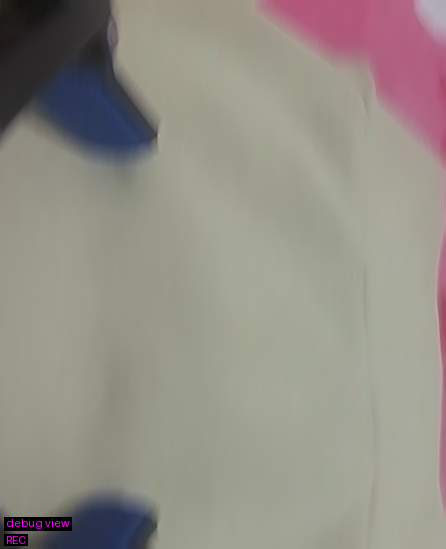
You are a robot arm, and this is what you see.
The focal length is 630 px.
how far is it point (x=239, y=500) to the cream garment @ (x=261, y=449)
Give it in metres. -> 0.017 m.
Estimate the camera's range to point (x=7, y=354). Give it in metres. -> 0.131 m.
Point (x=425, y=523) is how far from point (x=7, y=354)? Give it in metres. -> 0.209 m.
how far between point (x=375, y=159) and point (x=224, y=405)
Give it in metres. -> 0.117 m.
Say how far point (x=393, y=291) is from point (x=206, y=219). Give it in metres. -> 0.103 m.
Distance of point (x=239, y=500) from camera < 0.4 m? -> Yes.
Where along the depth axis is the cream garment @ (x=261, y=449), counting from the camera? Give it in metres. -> 0.183 m.
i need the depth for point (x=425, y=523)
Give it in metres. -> 0.257 m.
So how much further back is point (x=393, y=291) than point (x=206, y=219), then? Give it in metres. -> 0.070 m.
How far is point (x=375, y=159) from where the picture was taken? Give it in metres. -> 0.236 m.
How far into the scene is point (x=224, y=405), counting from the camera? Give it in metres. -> 0.174 m.
